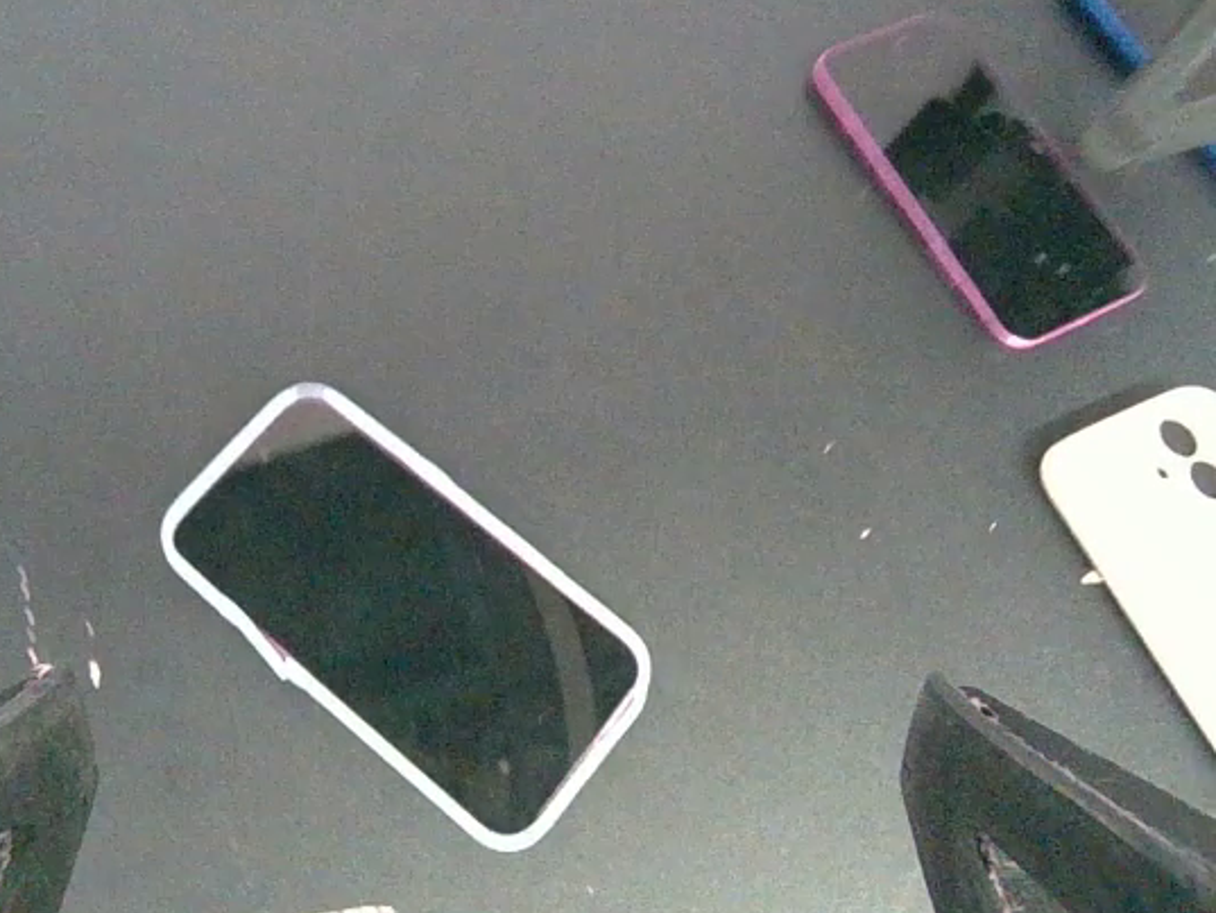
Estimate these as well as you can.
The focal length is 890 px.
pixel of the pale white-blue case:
(x=406, y=610)
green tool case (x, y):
not in the image
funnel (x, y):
funnel not found
